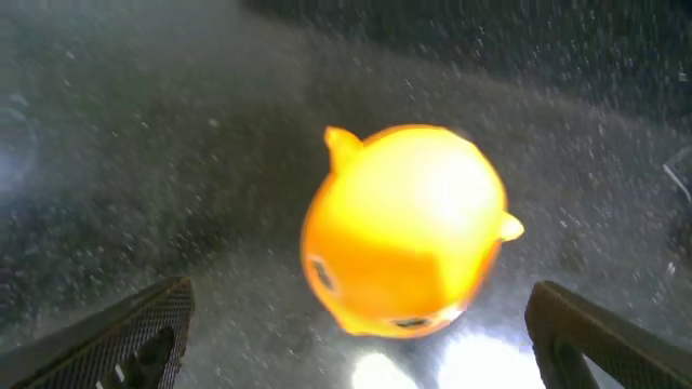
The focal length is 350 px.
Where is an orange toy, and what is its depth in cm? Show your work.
Pixel: (409, 223)
Edges: (412, 125), (412, 336)
Span in the image = 336 - 125 = 211 px
Physical span ≈ 6.5 cm
Distance from the camera = focal length · physical span / span in the image = 350 · 6.5 / 211 = 10.8 cm
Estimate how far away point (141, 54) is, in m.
0.265
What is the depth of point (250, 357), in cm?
22.1
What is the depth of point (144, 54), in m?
0.265
